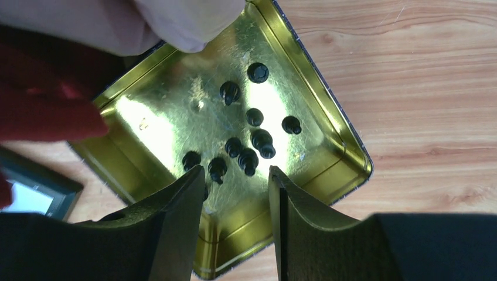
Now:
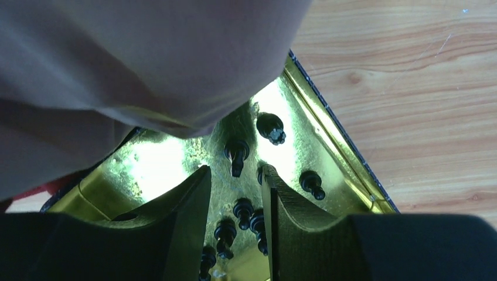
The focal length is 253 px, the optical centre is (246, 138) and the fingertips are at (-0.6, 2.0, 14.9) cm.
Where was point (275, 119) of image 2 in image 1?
[262, 64]
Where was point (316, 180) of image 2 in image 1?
[295, 121]
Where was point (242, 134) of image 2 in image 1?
[235, 79]
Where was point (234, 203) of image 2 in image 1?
[226, 141]
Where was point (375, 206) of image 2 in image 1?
[347, 152]
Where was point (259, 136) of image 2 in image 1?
[249, 82]
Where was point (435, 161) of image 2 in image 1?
[397, 116]
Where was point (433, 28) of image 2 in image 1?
[390, 1]
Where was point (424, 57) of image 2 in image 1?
[384, 24]
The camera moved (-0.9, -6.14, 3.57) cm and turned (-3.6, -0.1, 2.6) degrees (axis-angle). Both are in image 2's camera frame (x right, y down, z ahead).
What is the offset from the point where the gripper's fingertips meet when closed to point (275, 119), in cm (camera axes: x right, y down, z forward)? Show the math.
Match in image 1: (262, 64)
Lens distortion: small
Without the rotation = (262, 64) rotated by (3.6, 0.1, -2.6) degrees = (259, 46)
Shift in y = 46 - 119 = -73 px
Pixels from centre = 46 - 138 = -92 px
Depth = (focal length · move down - pixels from centre · move ahead) / shift = (253 · (-6.14) - (-92) · 3.57) / (-73) = (-1553.42 - (-328.44)) / (-73) = -1224.98 / (-73) = 16.8 cm
Right of the camera = (x - centre x) · depth / focal length = (275 - 246) · 16.8 / 253 = 1.9 cm
Down from the camera = (y - centre y) · depth / focal length = (119 - 138) · 16.8 / 253 = -1.3 cm
From the fingertips = (right, down, depth) - fingertips = (1.9, -1.3, 16.8) - (-0.6, 2.0, 14.9) = (2.5, -3.3, 1.9) cm
Between the fingers? no
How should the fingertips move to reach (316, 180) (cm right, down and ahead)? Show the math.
Match in image 1: (295, 121)
Lens distortion: small
Without the rotation = (295, 121) rotated by (3.6, 0.1, -2.6) degrees = (295, 103)
Shift in y = 103 - 180 = -77 px
Pixels from centre = 103 - 138 = -35 px
Depth = (focal length · move down - pixels from centre · move ahead) / shift = (253 · (-6.14) - (-35) · 3.57) / (-77) = (-1553.42 - (-124.95)) / (-77) = -1428.47 / (-77) = 18.6 cm
Right of the camera = (x - centre x) · depth / focal length = (316 - 246) · 18.6 / 253 = 5.1 cm
Down from the camera = (y - centre y) · depth / focal length = (180 - 138) · 18.6 / 253 = 3.1 cm
From the fingertips = (right, down, depth) - fingertips = (5.1, 3.1, 18.6) - (-0.6, 2.0, 14.9) = (5.7, 1.1, 3.7) cm
Between the fingers? no
